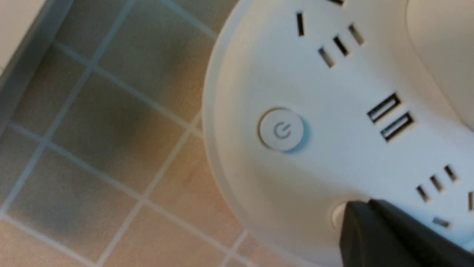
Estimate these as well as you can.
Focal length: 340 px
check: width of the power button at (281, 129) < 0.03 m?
Yes.
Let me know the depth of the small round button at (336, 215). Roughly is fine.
12 cm.
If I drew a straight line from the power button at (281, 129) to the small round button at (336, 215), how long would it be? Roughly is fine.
4 cm.
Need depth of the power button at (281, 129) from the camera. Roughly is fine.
11 cm.
